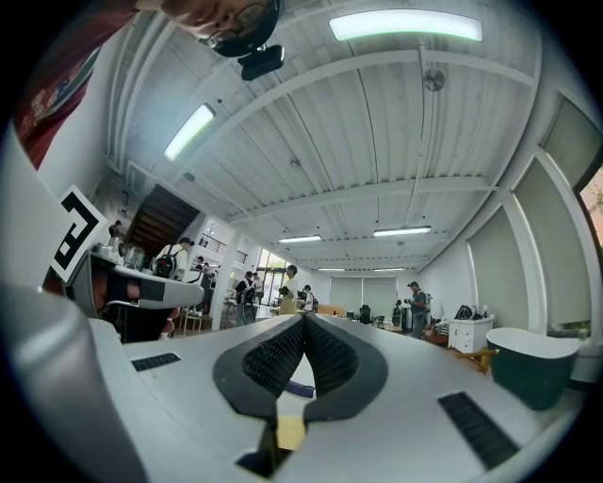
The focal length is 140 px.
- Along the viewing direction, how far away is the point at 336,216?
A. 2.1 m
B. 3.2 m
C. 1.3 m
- B. 3.2 m
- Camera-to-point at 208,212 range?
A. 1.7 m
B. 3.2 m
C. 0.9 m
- B. 3.2 m
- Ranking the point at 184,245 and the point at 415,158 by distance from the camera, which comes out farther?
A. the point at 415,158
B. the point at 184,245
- B. the point at 184,245
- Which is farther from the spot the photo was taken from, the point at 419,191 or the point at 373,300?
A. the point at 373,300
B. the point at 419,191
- A. the point at 373,300
